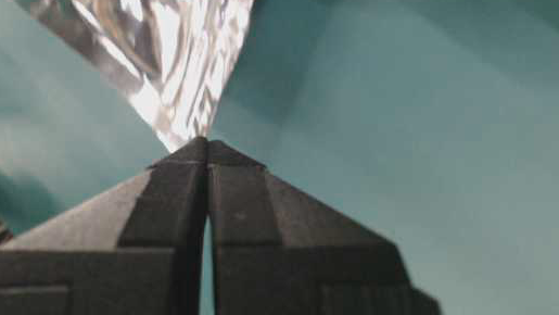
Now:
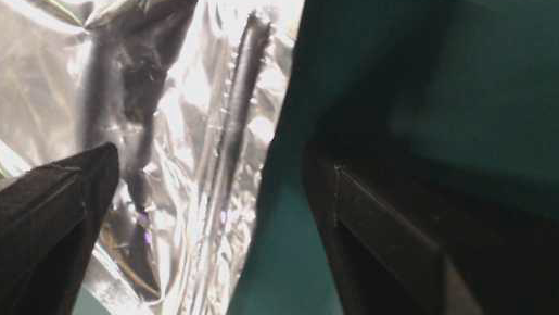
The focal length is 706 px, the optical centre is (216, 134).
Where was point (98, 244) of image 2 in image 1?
[106, 36]
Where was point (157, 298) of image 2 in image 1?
[160, 79]
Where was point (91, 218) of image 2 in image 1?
on the gripper
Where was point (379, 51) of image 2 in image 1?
out of view
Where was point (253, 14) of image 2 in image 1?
out of view
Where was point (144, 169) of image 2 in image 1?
out of view
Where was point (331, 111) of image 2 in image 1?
out of view
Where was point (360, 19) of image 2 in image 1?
out of view
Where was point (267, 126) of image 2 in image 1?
out of view
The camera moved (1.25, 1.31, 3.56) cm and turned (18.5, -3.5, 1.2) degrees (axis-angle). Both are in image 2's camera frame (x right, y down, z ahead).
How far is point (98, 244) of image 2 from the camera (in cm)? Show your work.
Same point in image 1: (106, 36)
Lens distortion: small
Without the rotation = (106, 36) rotated by (-18.5, 3.5, -1.2) degrees = (150, 268)
Disparity in x = 150 − 98 = 52 px
Pixels from centre = 150 − 216 = -66 px
Depth = (focal length × move right − pixels from centre × move ahead) ÷ disparity = (706 × 1.25 − (-66) × 3.56) ÷ 52 = (882.5 − (-234.96)) ÷ 52 = 1117.46 ÷ 52 = 21.5 cm
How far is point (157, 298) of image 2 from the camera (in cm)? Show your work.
Same point in image 1: (160, 79)
Lens distortion: small
Without the rotation = (160, 79) rotated by (-18.5, 3.5, -1.2) degrees = (204, 311)
Disparity in x = 204 − 157 = 47 px
Pixels from centre = 204 − 216 = -12 px
Depth = (focal length × move right − pixels from centre × move ahead) ÷ disparity = (706 × 1.25 − (-12) × 3.56) ÷ 47 = (882.5 − (-42.72)) ÷ 47 = 925.22 ÷ 47 = 19.7 cm
